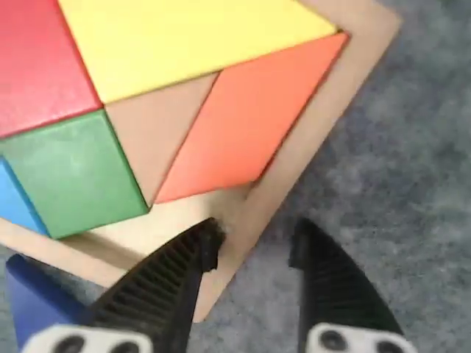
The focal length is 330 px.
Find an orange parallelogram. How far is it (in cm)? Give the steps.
Pixel: (250, 125)
Opposite edges: (210, 91), (283, 139)
Size in pixels = √((283 − 210)² + (139 − 91)²) = 87 px
Real size ≈ 2.7 cm
Depth = focal length × real size ÷ size in pixels = 330 × 2.7 ÷ 87 = 10.2 cm
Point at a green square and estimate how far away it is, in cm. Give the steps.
Pixel: (70, 173)
Opposite edges: (49, 125), (94, 227)
Size in pixels = √((94 − 49)² + (227 − 125)²) = 111 px
Real size ≈ 3.7 cm
Depth = focal length × real size ÷ size in pixels = 330 × 3.7 ÷ 111 = 11.0 cm
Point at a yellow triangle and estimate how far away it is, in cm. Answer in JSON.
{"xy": [192, 37], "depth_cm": 9.3}
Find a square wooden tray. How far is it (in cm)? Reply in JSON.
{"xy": [303, 140], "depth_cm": 10.5}
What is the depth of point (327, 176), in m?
0.114
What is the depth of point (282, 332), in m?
0.138
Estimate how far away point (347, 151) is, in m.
0.111
